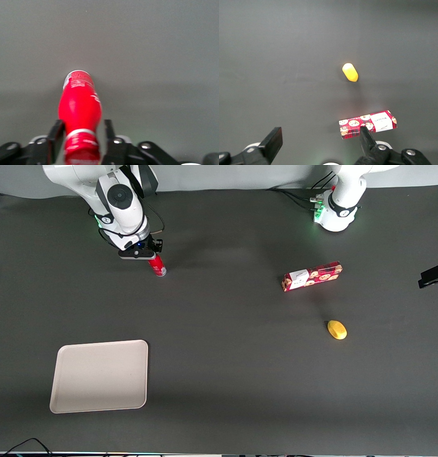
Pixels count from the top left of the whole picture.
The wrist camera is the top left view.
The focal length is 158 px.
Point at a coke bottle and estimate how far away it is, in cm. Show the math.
Pixel: (80, 112)
Opposite edges: (62, 121), (100, 121)
Size in the image = 100 − 62 = 38 px
Actual size ≈ 3.6 cm
Depth = focal length × actual size / size in the image = 158 × 3.6 / 38 = 15.0 cm
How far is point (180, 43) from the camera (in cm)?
29.3
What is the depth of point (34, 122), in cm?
30.9
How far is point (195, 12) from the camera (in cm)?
28.1
